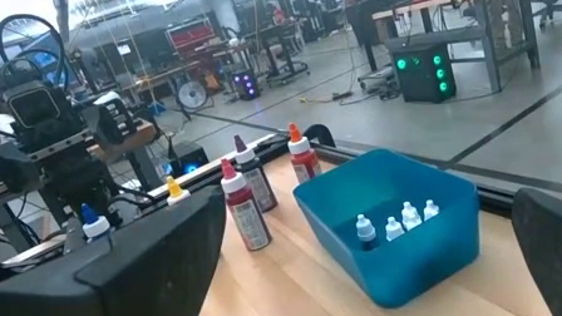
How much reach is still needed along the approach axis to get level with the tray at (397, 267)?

0.180 meters.

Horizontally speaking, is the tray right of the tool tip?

Yes.

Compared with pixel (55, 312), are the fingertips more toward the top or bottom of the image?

Top.

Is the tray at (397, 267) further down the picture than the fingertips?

Yes.

